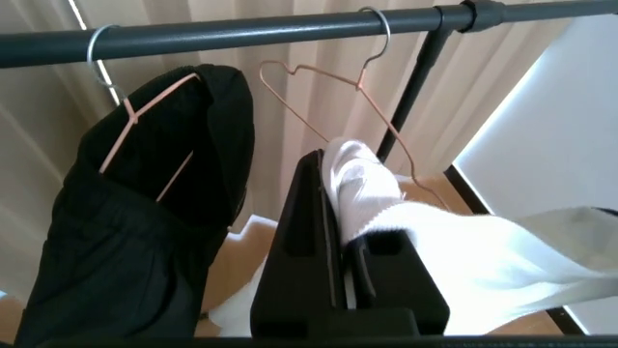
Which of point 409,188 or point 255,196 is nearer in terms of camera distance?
point 255,196

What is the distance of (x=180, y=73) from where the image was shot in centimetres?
37.9

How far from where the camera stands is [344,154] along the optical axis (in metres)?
0.111

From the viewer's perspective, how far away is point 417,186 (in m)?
1.598

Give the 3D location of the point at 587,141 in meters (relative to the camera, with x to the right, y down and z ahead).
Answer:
(0.954, -0.110, 1.049)

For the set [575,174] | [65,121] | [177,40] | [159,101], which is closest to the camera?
[177,40]

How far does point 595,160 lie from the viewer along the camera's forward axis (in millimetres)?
1041

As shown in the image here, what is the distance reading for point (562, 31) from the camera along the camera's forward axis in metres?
1.054

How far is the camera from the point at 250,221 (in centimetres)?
140.3

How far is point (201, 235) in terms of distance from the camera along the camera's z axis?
38.8 centimetres

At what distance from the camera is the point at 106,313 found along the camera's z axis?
31.9cm

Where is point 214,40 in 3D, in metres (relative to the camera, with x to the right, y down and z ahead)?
(-0.077, -0.115, 0.270)

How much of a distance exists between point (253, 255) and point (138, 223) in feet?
3.490

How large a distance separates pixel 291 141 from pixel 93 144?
0.742 metres

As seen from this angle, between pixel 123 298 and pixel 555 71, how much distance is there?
1.408 meters

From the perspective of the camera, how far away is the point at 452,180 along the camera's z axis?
5.417 ft

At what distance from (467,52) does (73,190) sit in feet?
3.631

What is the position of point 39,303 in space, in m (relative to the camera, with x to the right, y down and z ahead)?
(-0.237, 0.115, 0.279)

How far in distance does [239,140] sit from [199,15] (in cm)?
30.0

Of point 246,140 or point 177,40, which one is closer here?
point 177,40

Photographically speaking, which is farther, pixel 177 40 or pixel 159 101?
pixel 159 101

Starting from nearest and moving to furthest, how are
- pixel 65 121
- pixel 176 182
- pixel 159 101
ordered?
pixel 159 101
pixel 176 182
pixel 65 121

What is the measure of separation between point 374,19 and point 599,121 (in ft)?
3.710
